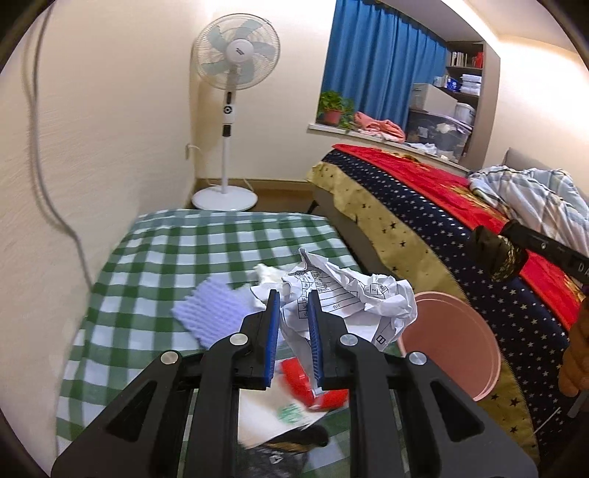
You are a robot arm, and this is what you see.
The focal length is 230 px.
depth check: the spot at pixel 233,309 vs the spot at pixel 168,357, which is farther spot at pixel 233,309
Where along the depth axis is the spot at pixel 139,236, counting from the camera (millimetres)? 393
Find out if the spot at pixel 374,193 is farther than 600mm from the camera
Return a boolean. True
